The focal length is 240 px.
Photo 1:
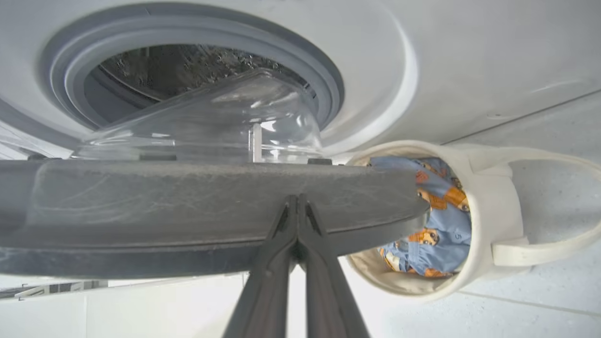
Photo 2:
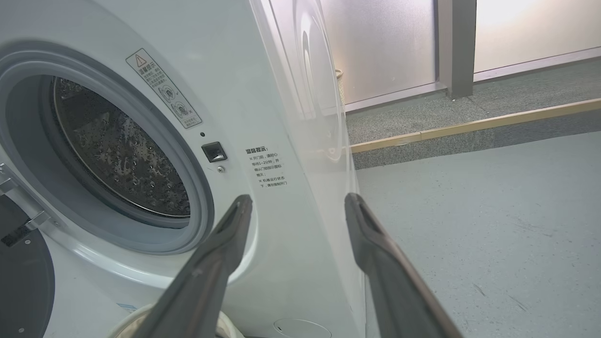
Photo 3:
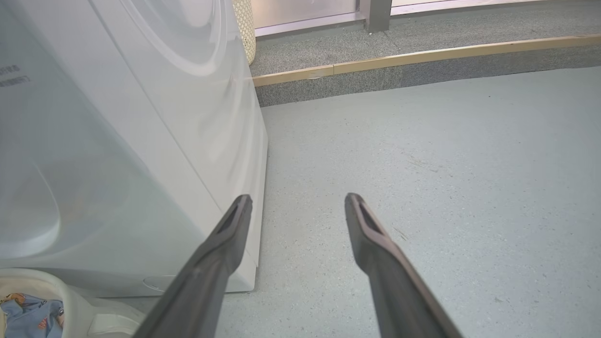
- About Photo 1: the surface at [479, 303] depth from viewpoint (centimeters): 43.3
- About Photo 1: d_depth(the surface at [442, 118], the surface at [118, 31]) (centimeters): 12.1
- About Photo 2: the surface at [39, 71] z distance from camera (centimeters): 24.4
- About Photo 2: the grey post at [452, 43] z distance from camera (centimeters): 91.1
